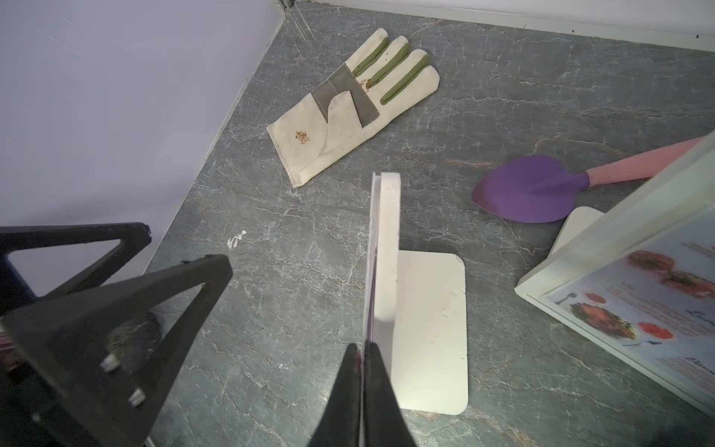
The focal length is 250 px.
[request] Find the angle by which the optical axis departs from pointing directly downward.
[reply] 24 deg
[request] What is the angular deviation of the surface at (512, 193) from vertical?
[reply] 82 deg
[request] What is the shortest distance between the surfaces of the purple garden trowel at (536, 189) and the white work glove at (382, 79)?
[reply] 5.2 inches
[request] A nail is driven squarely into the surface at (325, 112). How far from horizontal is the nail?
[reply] 83 deg
